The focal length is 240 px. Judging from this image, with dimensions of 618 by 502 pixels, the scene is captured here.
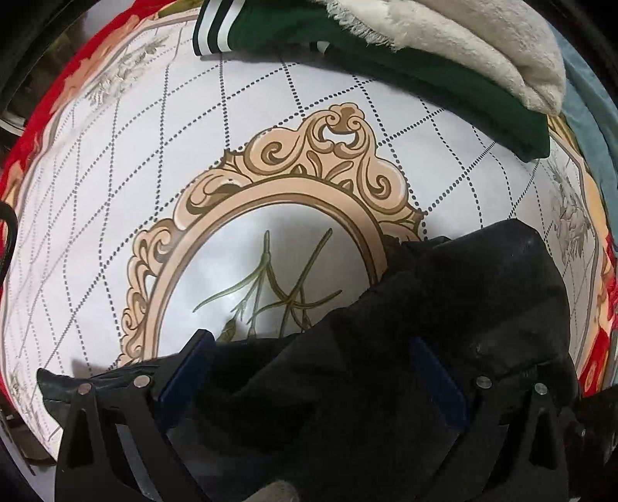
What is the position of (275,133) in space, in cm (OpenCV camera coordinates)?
(-2.1, -8.1, 13.1)

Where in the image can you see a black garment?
(463,301)

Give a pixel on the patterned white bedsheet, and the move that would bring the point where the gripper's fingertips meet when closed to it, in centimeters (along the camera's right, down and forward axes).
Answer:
(270,135), offset (-2.4, -11.4, 0.1)

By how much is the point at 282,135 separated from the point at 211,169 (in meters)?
0.05

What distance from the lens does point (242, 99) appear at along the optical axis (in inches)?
5.23

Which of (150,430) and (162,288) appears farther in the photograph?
(162,288)

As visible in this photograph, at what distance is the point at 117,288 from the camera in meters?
0.12

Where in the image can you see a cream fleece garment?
(483,50)

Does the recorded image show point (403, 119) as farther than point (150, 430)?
Yes

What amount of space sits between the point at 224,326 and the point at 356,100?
172mm

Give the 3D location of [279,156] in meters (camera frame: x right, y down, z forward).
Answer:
(-0.017, -0.063, 0.131)

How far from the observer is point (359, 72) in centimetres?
14.1

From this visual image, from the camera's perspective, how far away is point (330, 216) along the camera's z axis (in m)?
0.13

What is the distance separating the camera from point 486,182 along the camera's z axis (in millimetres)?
136

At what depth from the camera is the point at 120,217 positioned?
0.399 feet

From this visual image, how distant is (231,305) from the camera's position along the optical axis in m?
0.12

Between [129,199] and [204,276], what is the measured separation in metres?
0.08

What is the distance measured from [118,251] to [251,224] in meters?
0.10

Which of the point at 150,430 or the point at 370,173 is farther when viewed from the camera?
the point at 370,173

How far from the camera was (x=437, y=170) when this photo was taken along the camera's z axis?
133 millimetres
